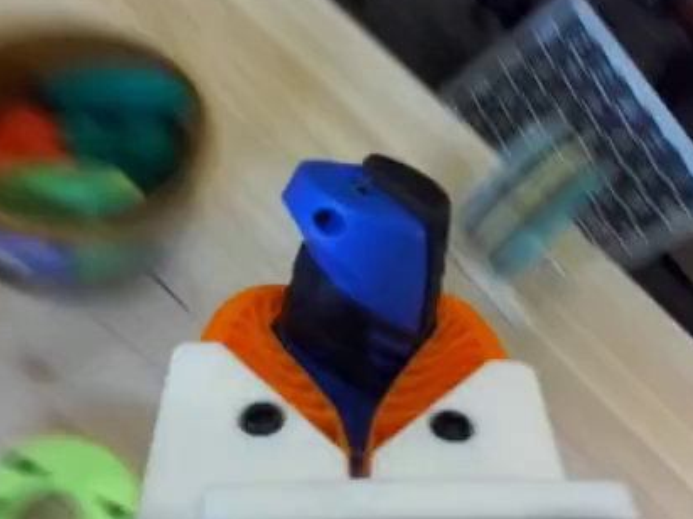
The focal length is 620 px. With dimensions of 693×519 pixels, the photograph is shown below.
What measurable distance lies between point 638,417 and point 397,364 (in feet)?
1.43

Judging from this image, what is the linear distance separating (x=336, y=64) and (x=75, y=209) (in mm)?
313

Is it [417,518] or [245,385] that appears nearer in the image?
[417,518]

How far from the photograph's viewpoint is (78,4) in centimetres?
46.6

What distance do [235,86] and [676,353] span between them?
0.45m

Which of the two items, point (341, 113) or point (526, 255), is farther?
point (341, 113)

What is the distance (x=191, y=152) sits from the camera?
0.34m

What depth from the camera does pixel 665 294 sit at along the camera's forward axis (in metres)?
1.95

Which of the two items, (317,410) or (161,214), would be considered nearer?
(317,410)

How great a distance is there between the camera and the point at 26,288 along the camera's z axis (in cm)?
35.4

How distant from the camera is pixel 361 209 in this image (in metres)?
0.14

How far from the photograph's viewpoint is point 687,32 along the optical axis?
1.18 metres

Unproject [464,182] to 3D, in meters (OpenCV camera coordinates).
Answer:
(0.103, -0.067, 0.540)

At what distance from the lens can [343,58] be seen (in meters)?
0.55

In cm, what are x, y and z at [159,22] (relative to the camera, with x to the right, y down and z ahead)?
(-14.9, -18.8, 48.8)

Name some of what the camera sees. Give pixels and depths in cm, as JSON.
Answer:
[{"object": "blue screwdriver", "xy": [368, 273], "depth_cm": 14.2}]

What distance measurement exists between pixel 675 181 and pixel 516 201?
108.9cm

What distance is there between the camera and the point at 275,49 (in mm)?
523
